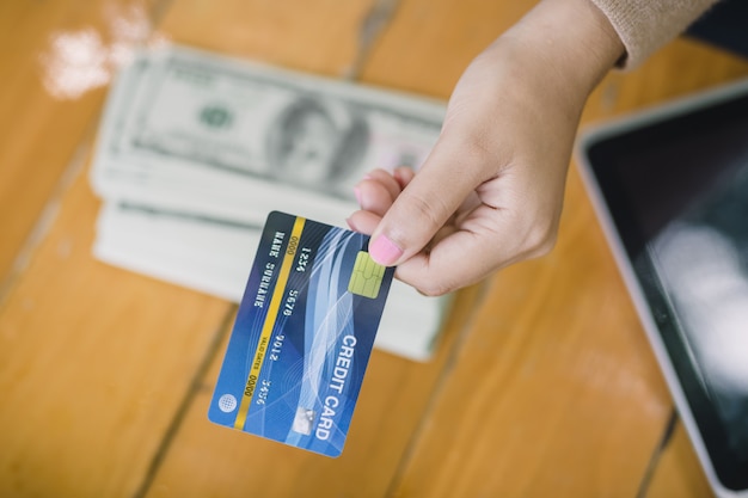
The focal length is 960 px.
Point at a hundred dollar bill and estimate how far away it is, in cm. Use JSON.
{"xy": [251, 131], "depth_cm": 47.3}
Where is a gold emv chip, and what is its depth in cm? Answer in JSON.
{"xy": [366, 276], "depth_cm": 34.9}
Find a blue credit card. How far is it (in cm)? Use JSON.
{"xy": [301, 336], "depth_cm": 34.2}
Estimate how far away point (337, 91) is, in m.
0.479
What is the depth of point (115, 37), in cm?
50.3
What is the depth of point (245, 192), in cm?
46.3
